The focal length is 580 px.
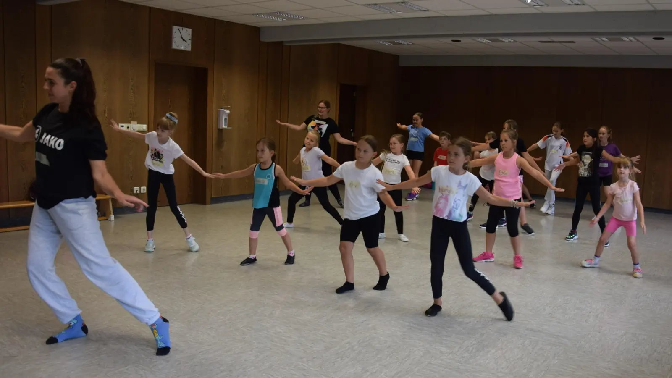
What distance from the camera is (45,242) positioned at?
363 cm

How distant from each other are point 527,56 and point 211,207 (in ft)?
25.7

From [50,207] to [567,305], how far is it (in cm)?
432

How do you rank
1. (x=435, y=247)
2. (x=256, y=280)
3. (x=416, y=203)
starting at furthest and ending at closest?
1. (x=416, y=203)
2. (x=256, y=280)
3. (x=435, y=247)

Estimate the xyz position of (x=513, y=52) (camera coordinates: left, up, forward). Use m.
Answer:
(-3.89, 2.99, 12.71)

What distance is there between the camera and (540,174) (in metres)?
5.99

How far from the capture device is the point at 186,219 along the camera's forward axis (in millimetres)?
8727

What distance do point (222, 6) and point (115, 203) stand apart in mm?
3347

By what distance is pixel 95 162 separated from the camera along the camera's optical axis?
3.45 m

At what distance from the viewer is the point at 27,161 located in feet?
25.0

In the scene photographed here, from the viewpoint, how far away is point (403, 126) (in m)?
11.2

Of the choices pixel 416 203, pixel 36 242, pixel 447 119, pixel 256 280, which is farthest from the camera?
pixel 447 119

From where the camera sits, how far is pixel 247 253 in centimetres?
673

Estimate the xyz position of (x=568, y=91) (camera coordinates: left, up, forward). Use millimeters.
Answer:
(-5271, 2218, 13219)

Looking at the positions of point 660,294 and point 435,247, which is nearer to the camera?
point 435,247

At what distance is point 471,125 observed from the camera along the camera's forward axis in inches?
569

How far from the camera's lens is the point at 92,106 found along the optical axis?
3527mm

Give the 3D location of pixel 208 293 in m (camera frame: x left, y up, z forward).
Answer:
(1.13, -0.92, 5.16)

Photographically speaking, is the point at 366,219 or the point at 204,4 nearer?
the point at 366,219

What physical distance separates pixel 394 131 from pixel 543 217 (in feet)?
17.9

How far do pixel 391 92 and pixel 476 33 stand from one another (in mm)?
6090

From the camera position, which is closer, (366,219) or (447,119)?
(366,219)

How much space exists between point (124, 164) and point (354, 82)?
6.18 m
